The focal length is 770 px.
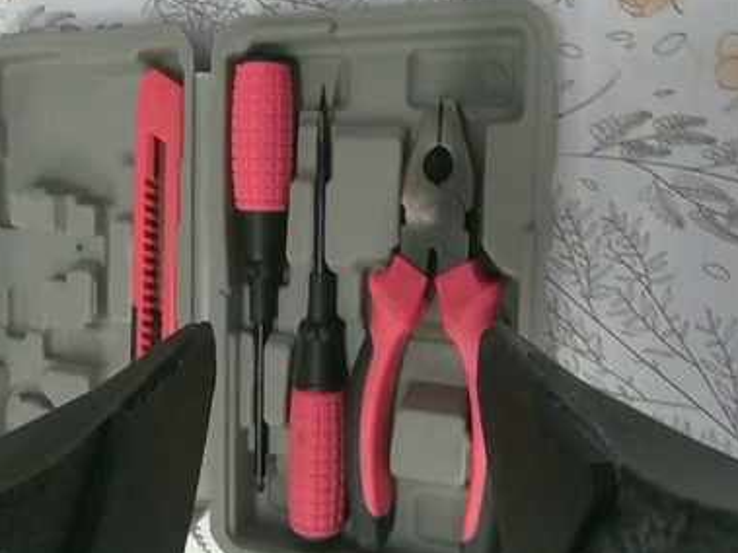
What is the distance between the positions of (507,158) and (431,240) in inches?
1.42

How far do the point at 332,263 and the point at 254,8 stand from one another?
0.106m

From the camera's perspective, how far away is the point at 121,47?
289 millimetres

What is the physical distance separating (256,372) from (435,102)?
4.64 inches

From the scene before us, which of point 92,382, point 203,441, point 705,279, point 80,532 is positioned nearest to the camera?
point 80,532

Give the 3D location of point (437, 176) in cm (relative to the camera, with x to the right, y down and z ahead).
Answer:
(2.2, -3.3, 24.9)

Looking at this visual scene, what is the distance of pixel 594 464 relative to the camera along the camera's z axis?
0.080 metres

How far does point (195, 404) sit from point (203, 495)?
18.0 cm

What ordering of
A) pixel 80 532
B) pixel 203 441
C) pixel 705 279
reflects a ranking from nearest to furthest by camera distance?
1. pixel 80 532
2. pixel 203 441
3. pixel 705 279

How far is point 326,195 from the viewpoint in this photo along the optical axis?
26.7cm

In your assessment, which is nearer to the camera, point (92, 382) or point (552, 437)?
point (552, 437)

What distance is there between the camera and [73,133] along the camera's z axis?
1.055ft

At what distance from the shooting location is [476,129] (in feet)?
0.823

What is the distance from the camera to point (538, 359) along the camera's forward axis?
0.120 m

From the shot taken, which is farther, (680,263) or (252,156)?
(252,156)

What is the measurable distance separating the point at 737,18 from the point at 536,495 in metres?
0.190

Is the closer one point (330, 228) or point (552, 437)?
point (552, 437)

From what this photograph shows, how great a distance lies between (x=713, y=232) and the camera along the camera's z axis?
0.788ft

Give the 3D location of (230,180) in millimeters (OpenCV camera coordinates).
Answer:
(-51, -35, 277)

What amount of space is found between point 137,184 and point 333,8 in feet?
0.335

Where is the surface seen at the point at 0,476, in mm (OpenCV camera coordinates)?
(-36, 20, 74)

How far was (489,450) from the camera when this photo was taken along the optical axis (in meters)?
0.137

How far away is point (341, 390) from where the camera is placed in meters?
0.271
